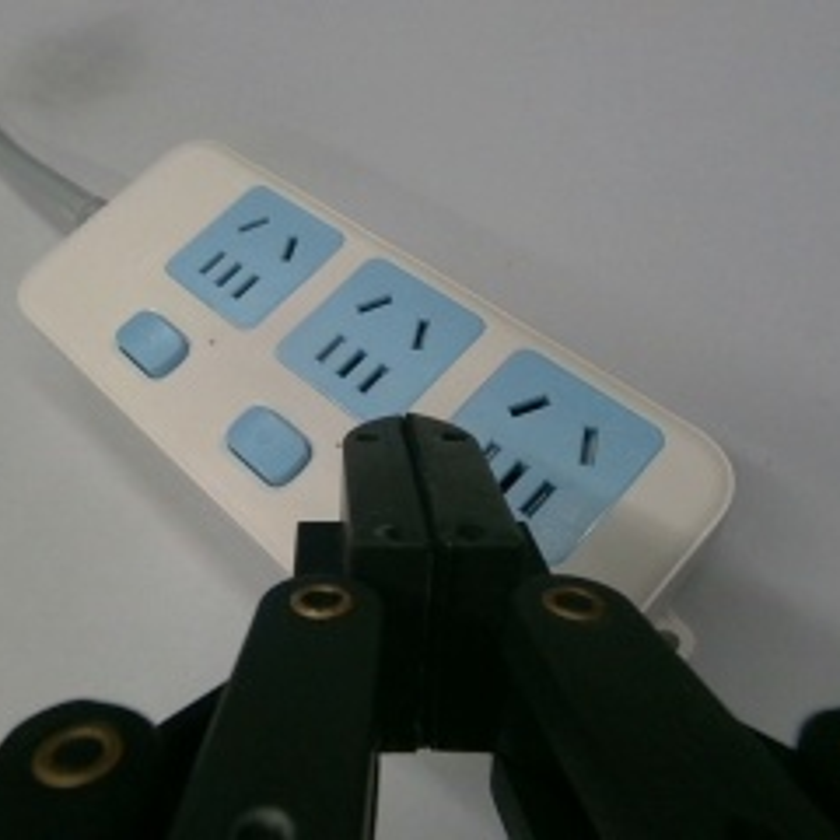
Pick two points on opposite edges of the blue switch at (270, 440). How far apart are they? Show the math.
Real size ≈ 1.3 cm
Edges: (245, 466), (290, 421)
Size in pixels = sqrt((290 - 245)^2 + (466 - 421)^2) = 64 px
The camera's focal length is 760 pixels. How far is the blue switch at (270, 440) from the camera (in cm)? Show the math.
Depth = focal length * real size / size in pixels = 760 * 1.3 / 64 = 15.4 cm
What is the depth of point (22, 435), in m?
0.209
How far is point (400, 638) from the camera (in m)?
0.078
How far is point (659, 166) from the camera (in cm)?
20.2
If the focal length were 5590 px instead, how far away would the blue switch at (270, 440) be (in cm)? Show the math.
Depth = focal length * real size / size in pixels = 5590 * 1.3 / 64 = 113.5 cm
